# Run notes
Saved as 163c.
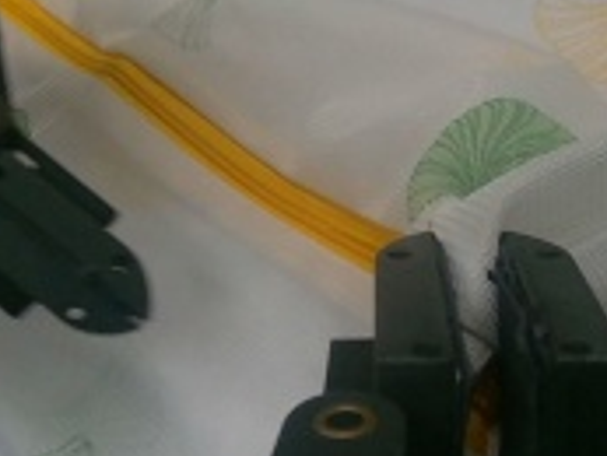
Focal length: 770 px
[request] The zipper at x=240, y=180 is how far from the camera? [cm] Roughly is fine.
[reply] 21 centimetres.
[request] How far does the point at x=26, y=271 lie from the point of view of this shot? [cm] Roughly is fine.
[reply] 14 centimetres.
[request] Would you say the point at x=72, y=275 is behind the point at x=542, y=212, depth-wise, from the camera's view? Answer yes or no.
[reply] Yes.
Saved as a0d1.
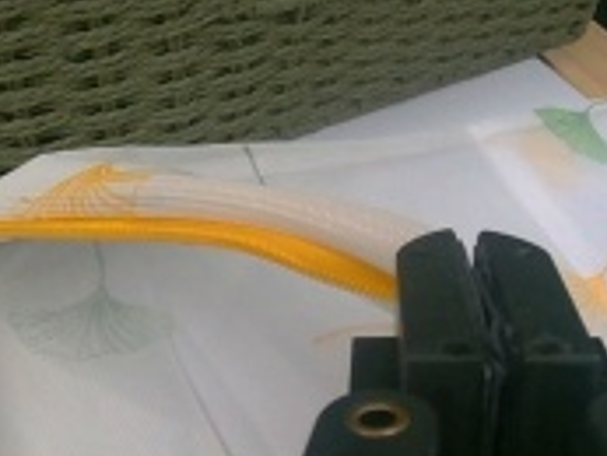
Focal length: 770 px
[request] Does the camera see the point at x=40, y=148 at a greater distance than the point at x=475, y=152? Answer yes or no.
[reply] No.
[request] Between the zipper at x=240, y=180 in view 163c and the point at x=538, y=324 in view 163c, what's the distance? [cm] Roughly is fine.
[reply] 14 centimetres.
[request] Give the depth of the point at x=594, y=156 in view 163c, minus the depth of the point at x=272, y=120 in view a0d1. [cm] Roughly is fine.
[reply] -21 centimetres.
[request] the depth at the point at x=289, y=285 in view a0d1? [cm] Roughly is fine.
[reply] 29 centimetres.
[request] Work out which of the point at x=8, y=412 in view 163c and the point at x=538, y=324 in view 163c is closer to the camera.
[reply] The point at x=538, y=324 in view 163c.
